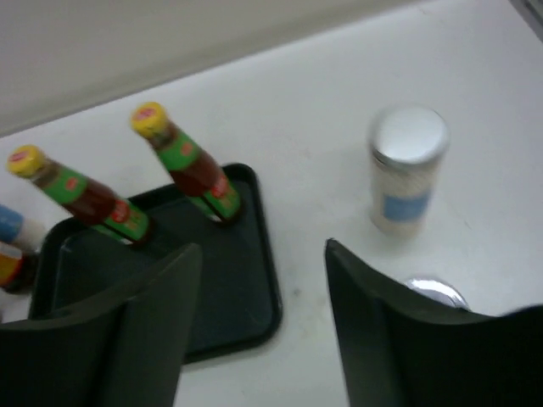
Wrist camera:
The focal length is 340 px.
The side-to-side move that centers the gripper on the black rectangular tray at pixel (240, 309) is 0.032m to the left.
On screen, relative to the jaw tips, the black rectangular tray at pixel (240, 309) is lower.
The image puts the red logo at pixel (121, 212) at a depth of 0.411m.
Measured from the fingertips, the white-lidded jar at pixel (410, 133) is 0.174m away.
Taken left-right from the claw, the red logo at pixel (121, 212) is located 0.181m to the left.
